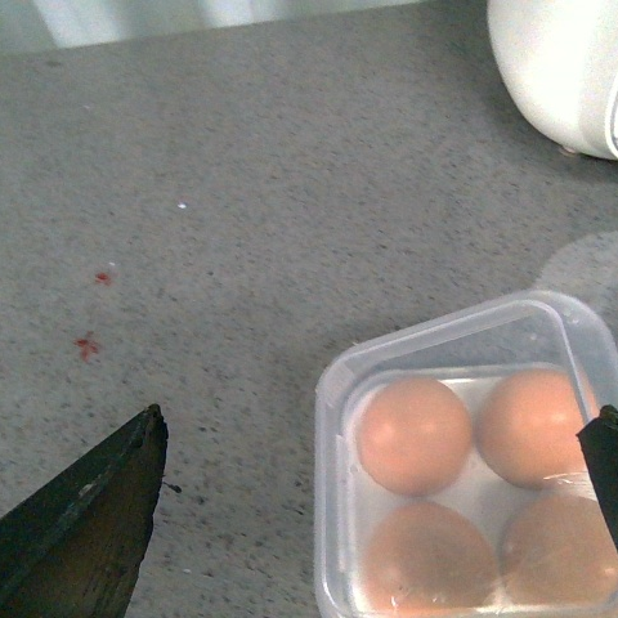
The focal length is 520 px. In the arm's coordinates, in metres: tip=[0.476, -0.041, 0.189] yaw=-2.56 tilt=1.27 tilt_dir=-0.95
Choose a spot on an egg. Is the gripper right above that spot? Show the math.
Egg: at (413, 438)
Going straight down, the gripper lands at: (381, 550)
Error right in the image ≈ 0.013 m
Error up in the image ≈ 0.034 m
Image right, in the arm's axes = (cos(yaw), sin(yaw)) = (cos(-2.56), sin(-2.56)) = (-0.836, -0.549)
Image up, in the arm's axes = (-sin(yaw), cos(yaw)) = (0.549, -0.836)
Move = error right × image right + error up × image up = 0.013 × (-0.836, -0.549) + 0.034 × (0.549, -0.836) = (0.008, -0.036) m
New position = tip + move = (0.476, -0.041) + (0.008, -0.036) = (0.484, -0.077) m
Length of the move = √(0.008² + (-0.036)²) = 0.037 m
Lined up (within 0.02 m)? 0.037 ≥ 0.02, so no
